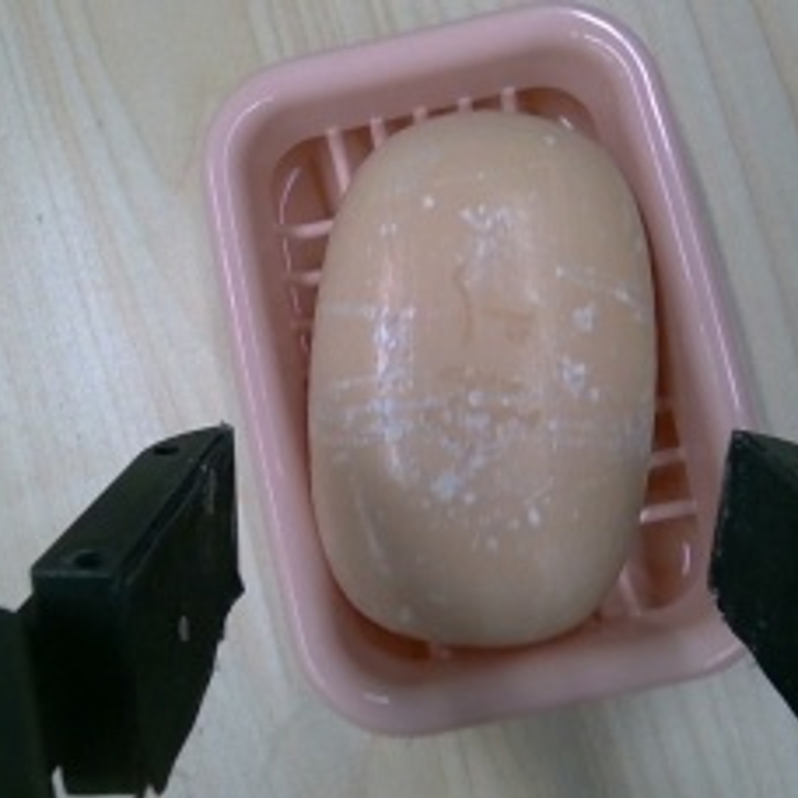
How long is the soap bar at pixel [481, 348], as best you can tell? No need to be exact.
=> 4 inches
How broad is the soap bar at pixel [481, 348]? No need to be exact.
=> 2 inches
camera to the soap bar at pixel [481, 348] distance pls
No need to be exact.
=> 5 inches
